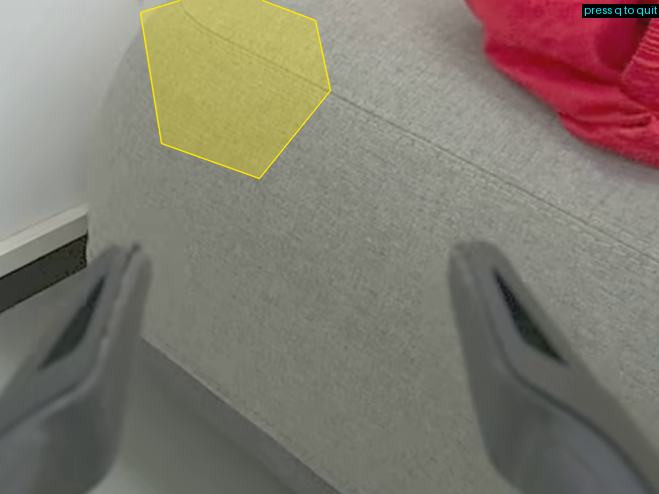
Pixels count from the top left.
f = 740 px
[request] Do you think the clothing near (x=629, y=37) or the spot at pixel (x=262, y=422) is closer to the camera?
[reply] the clothing near (x=629, y=37)
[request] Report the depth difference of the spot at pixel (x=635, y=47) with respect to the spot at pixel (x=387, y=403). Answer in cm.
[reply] -5.8 cm
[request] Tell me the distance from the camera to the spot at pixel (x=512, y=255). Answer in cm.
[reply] 34.1 cm
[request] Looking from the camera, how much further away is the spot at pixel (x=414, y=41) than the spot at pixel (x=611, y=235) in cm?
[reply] 6.5 cm
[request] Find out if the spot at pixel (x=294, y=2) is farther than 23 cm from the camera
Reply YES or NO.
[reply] YES
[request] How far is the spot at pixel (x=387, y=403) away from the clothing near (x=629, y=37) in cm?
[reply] 21.4 cm
